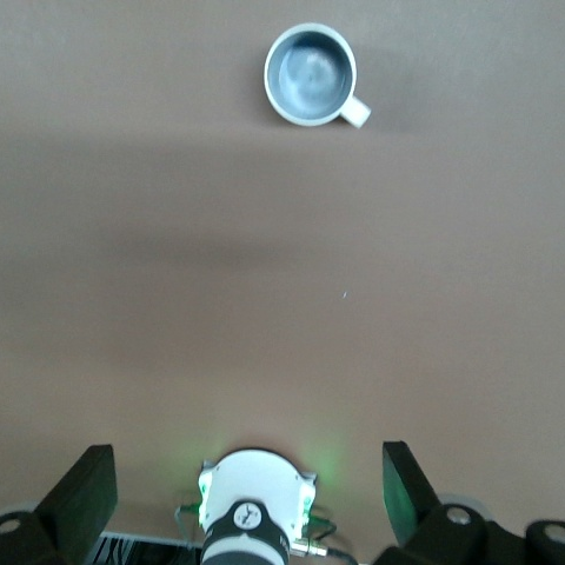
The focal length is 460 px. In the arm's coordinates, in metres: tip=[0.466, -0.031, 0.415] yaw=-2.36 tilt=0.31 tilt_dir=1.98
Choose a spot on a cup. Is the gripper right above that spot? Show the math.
Cup: at (310, 65)
Spot straight below the gripper: (307, 199)
Gap right in the picture ≈ 0.002 m
Gap up in the picture ≈ 0.145 m
Picture right, in the arm's axes = (cos(yaw), sin(yaw)) = (cos(-2.36), sin(-2.36)) = (-0.710, -0.704)
Picture up, in the arm's axes = (-sin(yaw), cos(yaw)) = (0.704, -0.710)
Move = gap right * picture right + gap up * picture up = 0.002 * (-0.710, -0.704) + 0.145 * (0.704, -0.710) = (0.101, -0.104) m
Target = tip + move = (0.466, -0.031) + (0.101, -0.104) = (0.567, -0.135) m
Length of the move = sqrt(0.101^2 + (-0.104)^2) = 0.145 m
Lined up (within 0.02 m)? 0.145 >= 0.02, so no
